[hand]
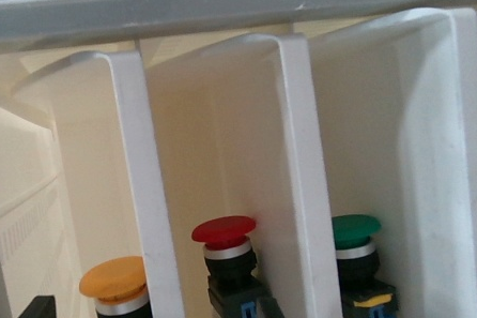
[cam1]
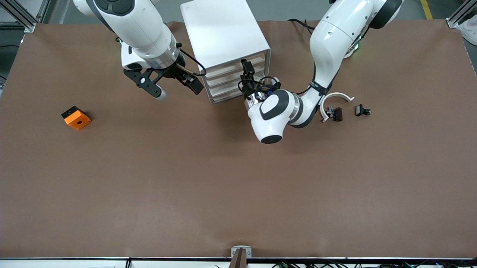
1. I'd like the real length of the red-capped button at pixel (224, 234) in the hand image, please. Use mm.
around 37 millimeters
